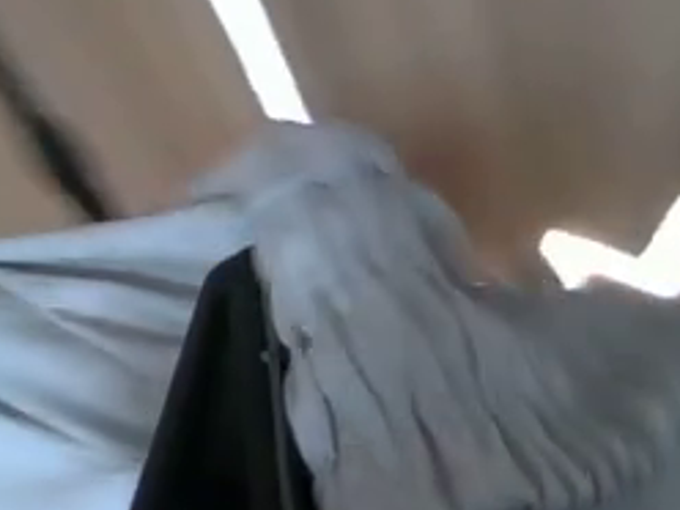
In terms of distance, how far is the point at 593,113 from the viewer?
1.027m

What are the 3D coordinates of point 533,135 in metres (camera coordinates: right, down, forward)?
(0.209, -0.131, 1.038)

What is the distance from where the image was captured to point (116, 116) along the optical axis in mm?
909

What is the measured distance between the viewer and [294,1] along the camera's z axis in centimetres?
82.4

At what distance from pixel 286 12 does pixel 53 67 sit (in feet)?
0.741

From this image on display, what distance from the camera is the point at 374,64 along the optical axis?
36.10 inches

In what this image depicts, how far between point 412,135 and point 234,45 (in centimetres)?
24.2

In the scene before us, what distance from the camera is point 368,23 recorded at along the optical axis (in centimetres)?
87.6

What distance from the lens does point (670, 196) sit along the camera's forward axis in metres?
1.165

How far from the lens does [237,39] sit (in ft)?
2.778

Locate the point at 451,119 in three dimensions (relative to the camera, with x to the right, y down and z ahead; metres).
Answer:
(0.115, -0.145, 0.997)

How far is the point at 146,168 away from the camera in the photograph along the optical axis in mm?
977

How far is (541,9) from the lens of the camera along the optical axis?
2.946 feet

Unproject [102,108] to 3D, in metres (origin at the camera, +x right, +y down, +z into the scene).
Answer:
(-0.242, -0.149, 0.893)
